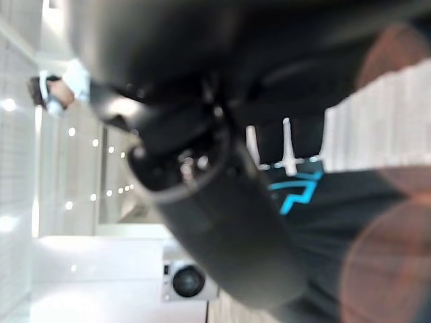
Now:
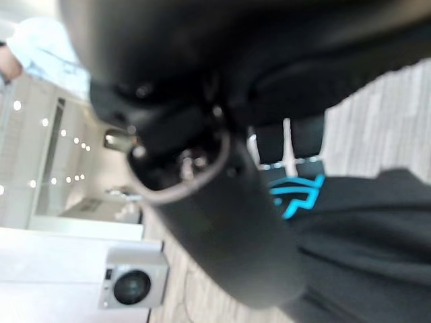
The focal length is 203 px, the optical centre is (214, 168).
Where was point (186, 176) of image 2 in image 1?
moved
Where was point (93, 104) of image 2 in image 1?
on the gripper
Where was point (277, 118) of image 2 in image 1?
on the gripper
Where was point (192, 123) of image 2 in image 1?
on the gripper
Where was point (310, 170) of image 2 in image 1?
moved
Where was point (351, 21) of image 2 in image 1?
on the gripper
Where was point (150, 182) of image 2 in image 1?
on the gripper
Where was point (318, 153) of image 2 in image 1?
on the gripper
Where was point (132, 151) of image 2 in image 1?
on the gripper
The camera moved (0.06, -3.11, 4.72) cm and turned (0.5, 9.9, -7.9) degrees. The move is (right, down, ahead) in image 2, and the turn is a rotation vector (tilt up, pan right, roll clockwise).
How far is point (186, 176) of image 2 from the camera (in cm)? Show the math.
Same point in image 1: it moved, so can't triangulate
Depth ≈ 6.6 cm
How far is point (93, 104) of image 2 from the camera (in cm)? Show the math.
Same point in image 1: it moves with the camera, so can't triangulate
Depth ≈ 6.0 cm
